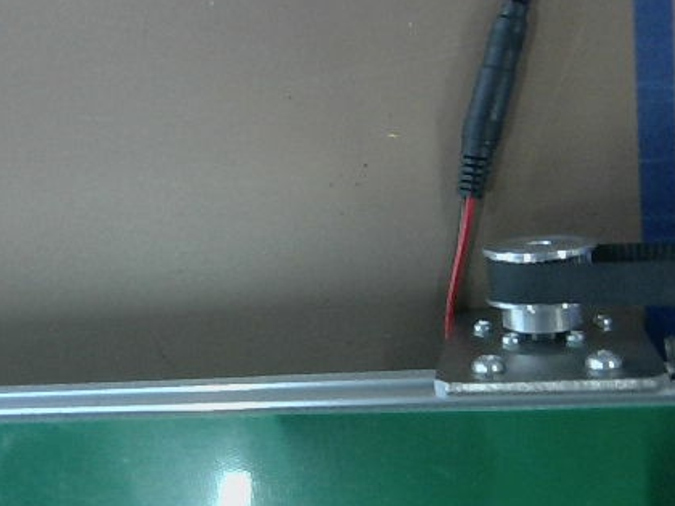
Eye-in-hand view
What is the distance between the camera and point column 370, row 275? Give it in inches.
9.2 inches.
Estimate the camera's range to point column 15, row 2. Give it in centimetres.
24.4 centimetres.
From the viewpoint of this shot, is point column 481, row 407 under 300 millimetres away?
Yes.
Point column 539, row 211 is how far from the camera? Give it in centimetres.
22.0 centimetres.
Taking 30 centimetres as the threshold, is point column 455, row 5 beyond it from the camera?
No.
